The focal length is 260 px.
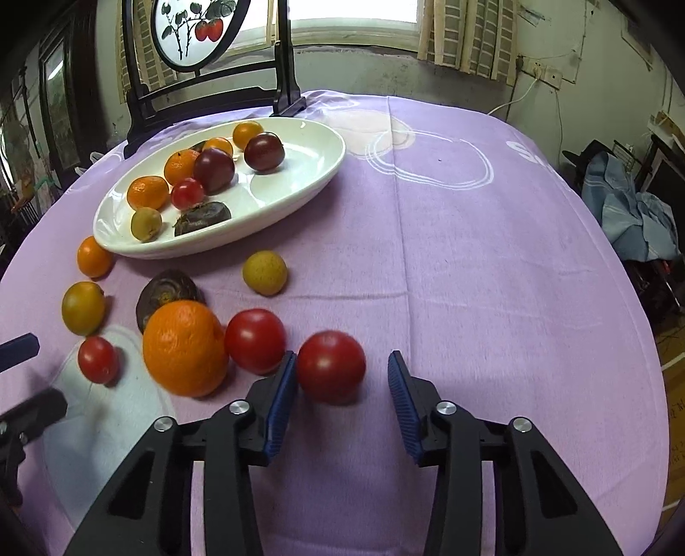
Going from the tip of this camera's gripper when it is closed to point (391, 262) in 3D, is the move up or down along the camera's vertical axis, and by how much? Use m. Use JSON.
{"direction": "up", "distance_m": 0.054}

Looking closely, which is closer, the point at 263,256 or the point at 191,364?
the point at 191,364

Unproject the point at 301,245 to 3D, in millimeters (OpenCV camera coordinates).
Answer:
(-29, -31, 176)

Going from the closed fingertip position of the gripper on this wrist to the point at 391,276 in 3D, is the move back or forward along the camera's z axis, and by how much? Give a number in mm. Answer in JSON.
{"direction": "forward", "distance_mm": 30}

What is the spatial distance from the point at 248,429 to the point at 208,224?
0.125 meters

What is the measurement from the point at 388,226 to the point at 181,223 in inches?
5.69

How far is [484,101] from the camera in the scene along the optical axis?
0.698m

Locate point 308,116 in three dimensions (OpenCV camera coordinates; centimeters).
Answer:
(-5.7, -27.5, 34.8)

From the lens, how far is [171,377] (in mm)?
87

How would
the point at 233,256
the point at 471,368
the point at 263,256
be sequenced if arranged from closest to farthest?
1. the point at 471,368
2. the point at 263,256
3. the point at 233,256

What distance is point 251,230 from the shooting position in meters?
0.153

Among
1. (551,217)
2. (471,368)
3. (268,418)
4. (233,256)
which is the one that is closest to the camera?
(268,418)

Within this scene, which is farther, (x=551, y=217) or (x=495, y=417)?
(x=551, y=217)

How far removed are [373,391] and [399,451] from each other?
32 mm

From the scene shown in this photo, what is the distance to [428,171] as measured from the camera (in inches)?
9.15

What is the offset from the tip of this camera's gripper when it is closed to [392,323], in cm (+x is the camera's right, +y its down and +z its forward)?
(2.5, -1.9, 1.1)

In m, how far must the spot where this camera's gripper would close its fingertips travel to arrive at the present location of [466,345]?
0.065

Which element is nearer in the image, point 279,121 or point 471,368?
point 471,368

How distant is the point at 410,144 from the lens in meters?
0.269

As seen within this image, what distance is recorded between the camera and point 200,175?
18.7cm

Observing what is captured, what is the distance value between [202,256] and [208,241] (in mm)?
36

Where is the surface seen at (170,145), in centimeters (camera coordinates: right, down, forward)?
(-22.4, -18.8, 24.7)

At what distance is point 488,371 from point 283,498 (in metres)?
0.118

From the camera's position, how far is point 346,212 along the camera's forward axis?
0.646 ft

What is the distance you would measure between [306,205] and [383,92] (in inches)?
35.64

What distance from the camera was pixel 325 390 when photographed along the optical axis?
0.101m

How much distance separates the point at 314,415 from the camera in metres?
0.111
